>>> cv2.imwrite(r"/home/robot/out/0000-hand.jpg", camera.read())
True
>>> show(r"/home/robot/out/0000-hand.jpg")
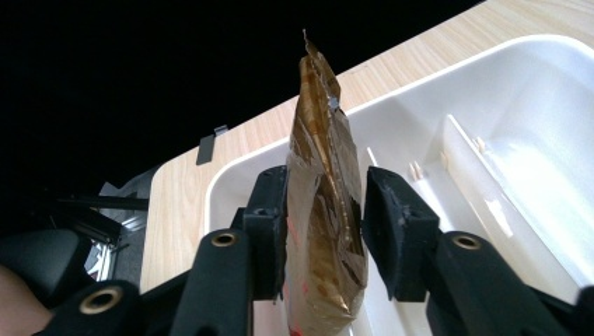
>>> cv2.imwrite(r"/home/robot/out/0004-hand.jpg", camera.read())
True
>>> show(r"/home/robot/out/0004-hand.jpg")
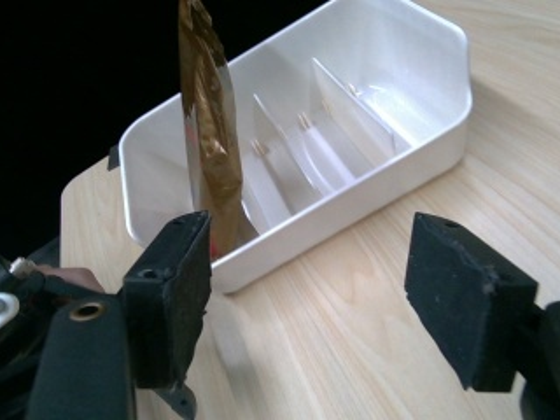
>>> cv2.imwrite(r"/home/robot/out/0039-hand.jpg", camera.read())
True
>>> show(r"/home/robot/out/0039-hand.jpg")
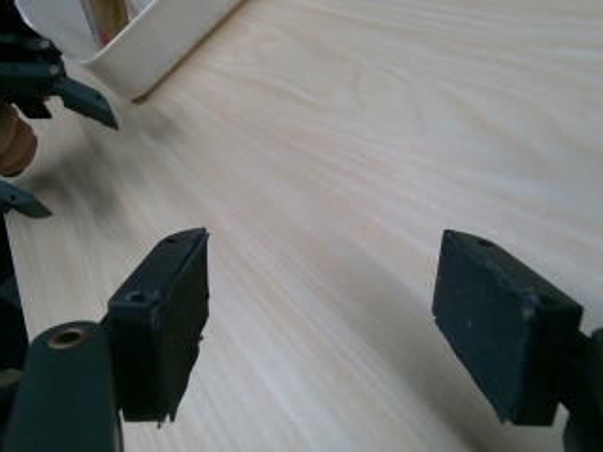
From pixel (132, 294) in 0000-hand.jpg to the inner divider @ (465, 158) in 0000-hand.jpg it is 20.9cm.
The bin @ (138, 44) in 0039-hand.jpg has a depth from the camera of 30.7cm.
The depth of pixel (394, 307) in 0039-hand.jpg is 15.5cm.
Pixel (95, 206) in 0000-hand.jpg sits 124.5cm from the camera.
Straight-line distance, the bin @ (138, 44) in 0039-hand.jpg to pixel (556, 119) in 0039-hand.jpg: 28.4cm.
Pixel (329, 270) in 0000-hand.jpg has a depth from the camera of 9.7cm.
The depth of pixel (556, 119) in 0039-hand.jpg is 16.4cm.
